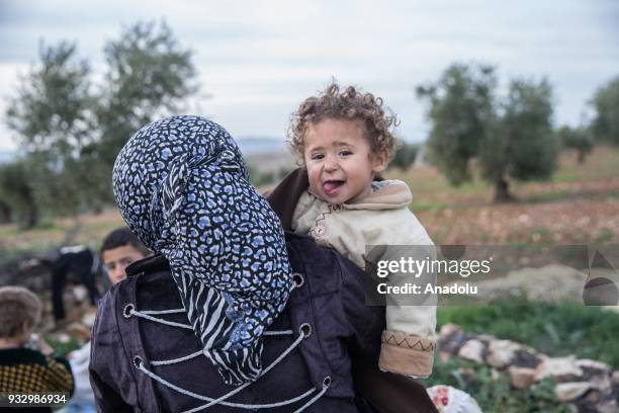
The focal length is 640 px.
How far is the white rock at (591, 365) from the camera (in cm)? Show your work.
Edges: (574, 362), (611, 368)
Physical span ≈ 28.0 cm
Apparent span = √((611 - 574)² + (368 - 362)²) = 37 px
Depth = focal length × physical span / apparent span = 640 × 28.0 / 37 = 484.3 cm
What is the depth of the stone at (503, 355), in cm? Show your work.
Edges: (488, 349), (520, 349)
Physical span ≈ 26.0 cm
Apparent span = 520 - 488 = 32 px
Depth = focal length × physical span / apparent span = 640 × 26.0 / 32 = 520.0 cm
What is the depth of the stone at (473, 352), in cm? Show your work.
Edges: (458, 351), (484, 350)
Physical span ≈ 21.3 cm
Apparent span = √((484 - 458)² + (351 - 350)²) = 26 px
Depth = focal length × physical span / apparent span = 640 × 21.3 / 26 = 524.3 cm
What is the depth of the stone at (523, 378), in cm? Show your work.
Edges: (507, 372), (536, 372)
Physical span ≈ 20.6 cm
Apparent span = 536 - 507 = 29 px
Depth = focal length × physical span / apparent span = 640 × 20.6 / 29 = 454.6 cm
